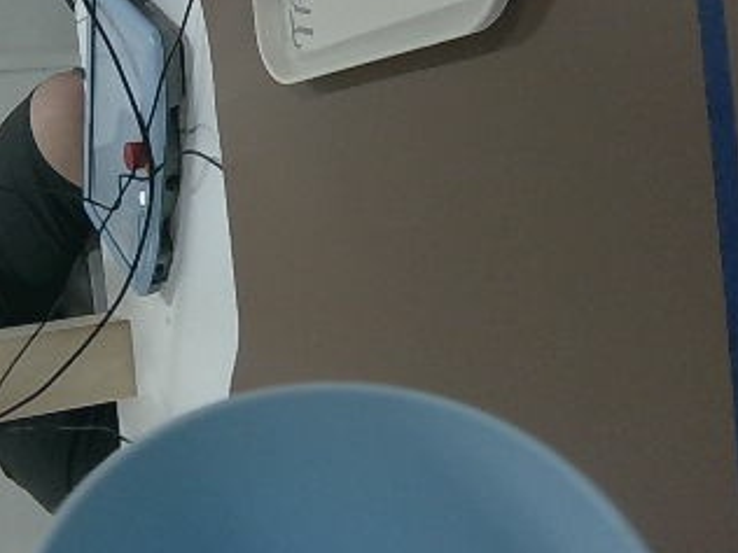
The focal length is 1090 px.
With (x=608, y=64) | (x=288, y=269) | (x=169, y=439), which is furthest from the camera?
(x=288, y=269)

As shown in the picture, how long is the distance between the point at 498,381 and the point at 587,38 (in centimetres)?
14.2

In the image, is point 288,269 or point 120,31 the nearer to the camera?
point 288,269

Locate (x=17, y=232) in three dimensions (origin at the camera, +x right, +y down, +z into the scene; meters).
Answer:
(-0.471, -0.059, 1.422)

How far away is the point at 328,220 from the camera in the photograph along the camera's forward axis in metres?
0.56

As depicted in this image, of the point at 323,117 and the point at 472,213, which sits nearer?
the point at 472,213

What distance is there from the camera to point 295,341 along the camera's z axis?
606mm

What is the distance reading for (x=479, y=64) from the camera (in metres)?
0.43

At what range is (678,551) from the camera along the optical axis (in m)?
0.37

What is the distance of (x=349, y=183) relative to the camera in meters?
0.53

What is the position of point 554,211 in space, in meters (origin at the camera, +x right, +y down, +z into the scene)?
(0.068, -0.024, 0.406)

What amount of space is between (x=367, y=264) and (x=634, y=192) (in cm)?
18.2

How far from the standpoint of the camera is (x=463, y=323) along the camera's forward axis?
0.46 metres

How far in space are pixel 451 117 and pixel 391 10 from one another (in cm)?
6.3

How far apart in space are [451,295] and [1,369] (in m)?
0.85

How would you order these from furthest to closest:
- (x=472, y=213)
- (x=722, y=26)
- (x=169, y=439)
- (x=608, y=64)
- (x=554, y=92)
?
(x=472, y=213)
(x=554, y=92)
(x=608, y=64)
(x=722, y=26)
(x=169, y=439)

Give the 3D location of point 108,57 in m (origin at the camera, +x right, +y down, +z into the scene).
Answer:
(-0.270, -0.228, 1.099)

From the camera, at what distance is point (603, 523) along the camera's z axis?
0.18 metres

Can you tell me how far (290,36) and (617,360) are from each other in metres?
0.27

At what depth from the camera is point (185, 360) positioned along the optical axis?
1.06m

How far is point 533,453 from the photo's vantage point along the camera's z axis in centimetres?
18.7

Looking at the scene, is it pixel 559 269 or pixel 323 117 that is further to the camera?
pixel 323 117

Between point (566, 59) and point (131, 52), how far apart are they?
720 mm
